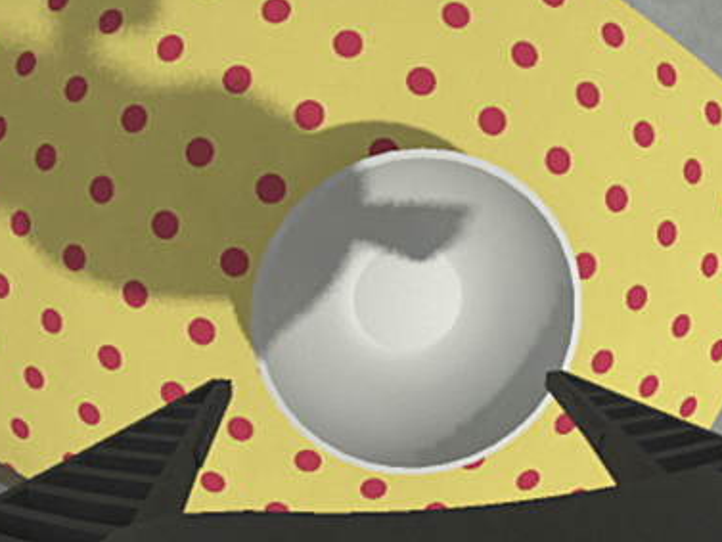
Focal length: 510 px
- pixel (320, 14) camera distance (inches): 8.2
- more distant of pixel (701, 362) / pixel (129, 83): pixel (701, 362)
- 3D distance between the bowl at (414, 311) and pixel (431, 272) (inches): 0.7
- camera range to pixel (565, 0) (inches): 8.3
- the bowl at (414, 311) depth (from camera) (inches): 8.9
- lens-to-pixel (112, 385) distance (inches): 9.1
